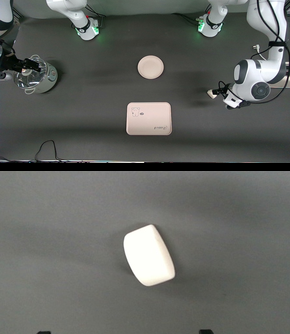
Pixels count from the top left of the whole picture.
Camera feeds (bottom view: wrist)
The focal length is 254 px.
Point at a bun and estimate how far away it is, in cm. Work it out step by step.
Pixel: (148, 256)
Edge pixels: (137, 229), (159, 283)
Apparent span = sqrt((159 - 137)^2 + (283 - 229)^2) = 58 px
Physical span ≈ 5.9 cm
Depth = focal length * physical span / apparent span = 254 * 5.9 / 58 = 25.8 cm
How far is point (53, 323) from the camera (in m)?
0.340
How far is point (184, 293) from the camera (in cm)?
29.9
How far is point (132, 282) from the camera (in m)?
0.300
